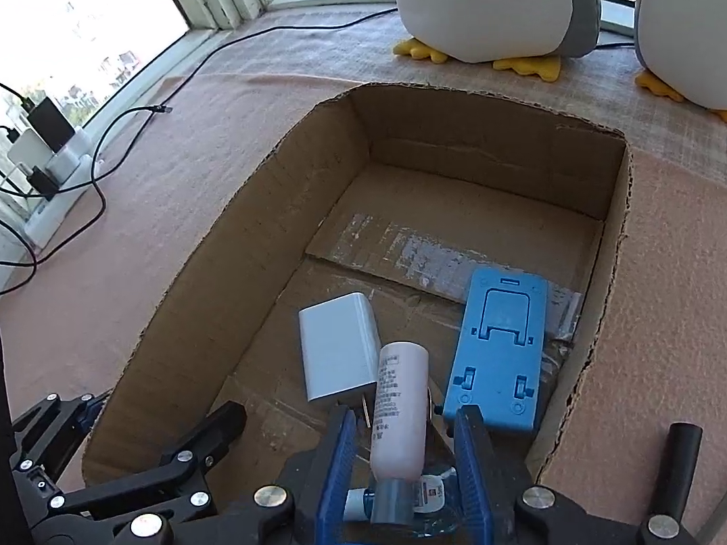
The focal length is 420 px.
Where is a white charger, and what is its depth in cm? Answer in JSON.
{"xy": [338, 348], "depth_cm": 18.2}
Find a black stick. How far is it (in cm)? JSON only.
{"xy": [676, 477], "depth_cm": 13.7}
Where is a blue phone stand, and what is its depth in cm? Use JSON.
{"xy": [500, 355], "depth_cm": 17.1}
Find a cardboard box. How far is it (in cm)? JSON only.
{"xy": [608, 274], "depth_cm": 13.5}
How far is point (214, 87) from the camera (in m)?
0.39
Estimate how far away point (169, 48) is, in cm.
46.5
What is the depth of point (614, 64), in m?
0.28
